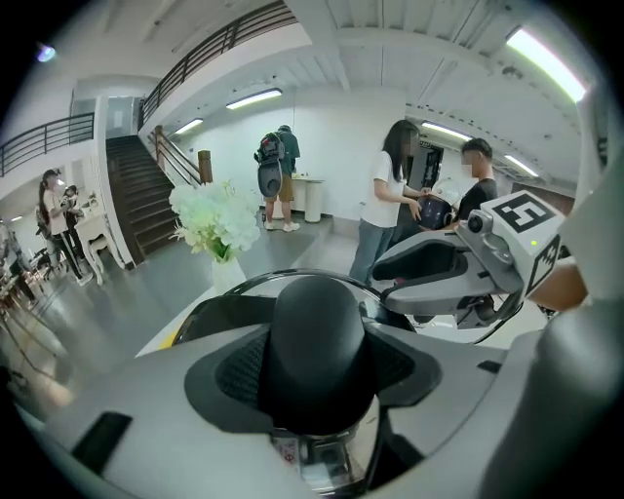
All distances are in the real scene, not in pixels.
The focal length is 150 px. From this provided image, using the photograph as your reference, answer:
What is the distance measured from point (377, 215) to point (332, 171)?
1.940 m

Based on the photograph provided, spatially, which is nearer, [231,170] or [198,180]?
[198,180]

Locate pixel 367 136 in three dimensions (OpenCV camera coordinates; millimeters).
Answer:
(910, -1994, 2093)

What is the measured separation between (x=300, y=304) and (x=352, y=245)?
228.7 cm

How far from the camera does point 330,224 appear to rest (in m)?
2.682

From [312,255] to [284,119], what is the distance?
2.748 meters

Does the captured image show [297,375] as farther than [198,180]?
No

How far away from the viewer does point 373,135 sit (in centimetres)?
205.4

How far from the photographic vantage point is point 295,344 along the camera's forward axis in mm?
81

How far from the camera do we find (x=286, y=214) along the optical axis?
7.083 feet

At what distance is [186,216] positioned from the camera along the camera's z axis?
153 millimetres

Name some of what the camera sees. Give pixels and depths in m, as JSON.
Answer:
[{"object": "black knob", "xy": [318, 346], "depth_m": 0.078}]

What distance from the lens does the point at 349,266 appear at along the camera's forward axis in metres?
1.823

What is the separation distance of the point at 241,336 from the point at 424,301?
135mm

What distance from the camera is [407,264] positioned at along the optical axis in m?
0.152

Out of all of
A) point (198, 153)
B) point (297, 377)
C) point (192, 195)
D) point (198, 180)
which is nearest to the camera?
point (297, 377)

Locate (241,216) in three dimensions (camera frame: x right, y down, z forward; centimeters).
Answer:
(-10.1, -4.8, 18.9)

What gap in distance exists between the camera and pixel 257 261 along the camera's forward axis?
1.610 m
